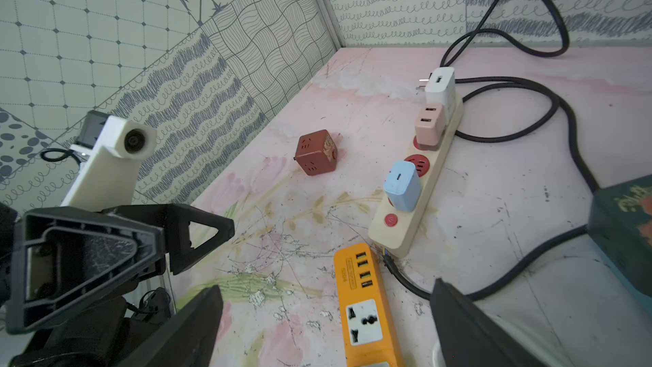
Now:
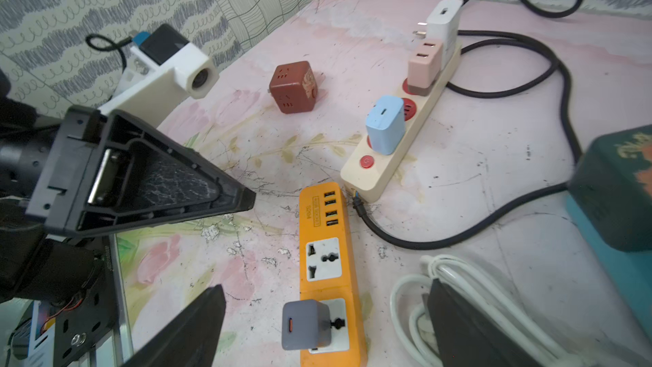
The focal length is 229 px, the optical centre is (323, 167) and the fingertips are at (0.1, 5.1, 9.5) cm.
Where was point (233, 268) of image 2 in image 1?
[281, 333]
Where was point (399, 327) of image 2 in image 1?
out of view
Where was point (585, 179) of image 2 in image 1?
[598, 227]
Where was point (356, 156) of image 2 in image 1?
[380, 215]
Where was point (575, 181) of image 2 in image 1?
[591, 227]
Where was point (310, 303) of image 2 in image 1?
out of view
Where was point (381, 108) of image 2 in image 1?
[396, 174]
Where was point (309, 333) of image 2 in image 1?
out of view
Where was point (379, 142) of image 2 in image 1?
[399, 202]
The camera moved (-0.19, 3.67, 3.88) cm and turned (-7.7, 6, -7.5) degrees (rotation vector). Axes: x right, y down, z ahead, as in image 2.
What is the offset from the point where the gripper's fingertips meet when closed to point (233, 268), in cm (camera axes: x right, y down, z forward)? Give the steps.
In image 1: (281, 333)
Lens distortion: small, but non-square pixels can throw off triangulation
Depth by eye ~ 27.4 cm
Right of the camera ~ -10.7 cm
Down from the camera ~ 11.3 cm
From the fingertips = (right, down, depth) - fingertips = (-10.7, 11.3, 27.4) - (0.1, 5.1, 9.5) = (-10.8, 6.2, 17.9) cm
Between the fingers? no
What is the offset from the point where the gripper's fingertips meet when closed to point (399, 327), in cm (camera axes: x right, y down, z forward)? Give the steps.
In image 1: out of view, so can't triangulate
Depth by eye ~ 18.9 cm
Right of the camera ~ 6.3 cm
Down from the camera ~ 12.3 cm
From the fingertips = (right, down, depth) - fingertips = (6.3, 12.3, 18.9) - (0.1, 5.1, 9.5) = (6.2, 7.2, 9.4) cm
Between the fingers? no
